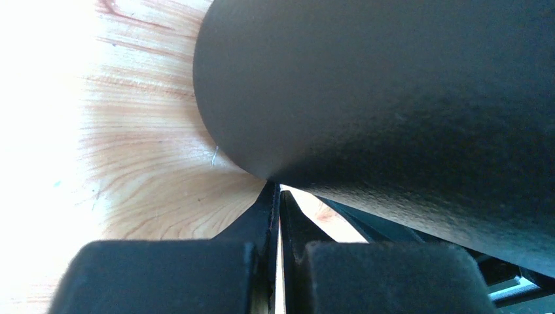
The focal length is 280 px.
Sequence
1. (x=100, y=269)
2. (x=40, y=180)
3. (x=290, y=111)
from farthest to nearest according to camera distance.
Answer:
(x=40, y=180)
(x=290, y=111)
(x=100, y=269)

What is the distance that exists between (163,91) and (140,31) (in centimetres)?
2.3

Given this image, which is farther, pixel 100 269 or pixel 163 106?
pixel 163 106

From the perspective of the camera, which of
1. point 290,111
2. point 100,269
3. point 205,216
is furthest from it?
point 205,216

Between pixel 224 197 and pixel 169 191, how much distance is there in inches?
1.01

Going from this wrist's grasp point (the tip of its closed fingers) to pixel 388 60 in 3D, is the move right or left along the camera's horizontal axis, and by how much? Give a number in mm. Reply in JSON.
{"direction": "right", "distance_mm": 20}

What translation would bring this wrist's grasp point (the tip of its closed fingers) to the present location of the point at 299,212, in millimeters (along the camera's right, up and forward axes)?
(7, -2, -40)

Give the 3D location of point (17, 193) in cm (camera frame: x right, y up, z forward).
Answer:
(-9.0, -1.1, 9.5)

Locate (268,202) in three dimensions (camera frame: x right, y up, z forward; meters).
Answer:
(-0.006, -0.018, 0.118)

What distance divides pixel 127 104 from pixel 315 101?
0.260 feet

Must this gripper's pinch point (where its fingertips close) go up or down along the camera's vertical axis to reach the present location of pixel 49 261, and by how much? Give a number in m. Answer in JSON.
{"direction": "down", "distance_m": 0.019}

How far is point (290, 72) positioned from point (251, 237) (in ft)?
0.158

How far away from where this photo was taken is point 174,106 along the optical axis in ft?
0.386

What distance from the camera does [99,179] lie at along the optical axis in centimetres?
10.7

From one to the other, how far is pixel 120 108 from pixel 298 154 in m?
0.073

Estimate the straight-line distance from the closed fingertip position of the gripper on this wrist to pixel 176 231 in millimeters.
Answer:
54

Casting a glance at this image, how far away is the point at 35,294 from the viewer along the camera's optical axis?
0.336 ft

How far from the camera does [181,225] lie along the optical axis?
128mm

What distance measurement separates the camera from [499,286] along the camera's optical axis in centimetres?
11.3

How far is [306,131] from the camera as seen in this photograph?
0.245 ft

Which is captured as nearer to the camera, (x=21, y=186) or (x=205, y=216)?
(x=21, y=186)

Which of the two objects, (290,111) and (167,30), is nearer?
(290,111)

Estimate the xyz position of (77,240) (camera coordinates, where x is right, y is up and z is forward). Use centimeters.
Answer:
(-7.8, -3.1, 10.7)

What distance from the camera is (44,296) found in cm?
10.4

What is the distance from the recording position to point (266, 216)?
10.3cm

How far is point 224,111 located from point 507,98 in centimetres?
8.3

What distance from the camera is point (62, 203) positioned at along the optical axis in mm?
102
